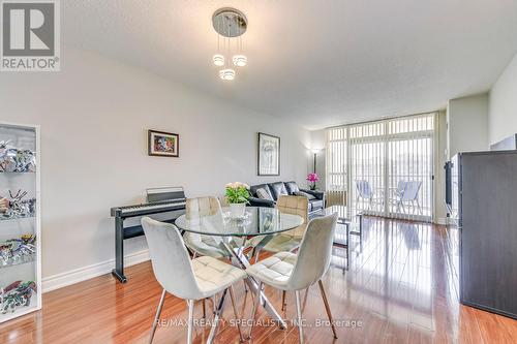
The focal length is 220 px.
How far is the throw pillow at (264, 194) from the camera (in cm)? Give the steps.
Edges: (256, 189), (273, 200)
Actual size ≈ 40.0 cm
Size in pixels = √((273 − 256)² + (200 − 189)²) = 20 px
Depth = focal length × actual size / size in pixels = 220 × 40.0 / 20 = 440.0 cm
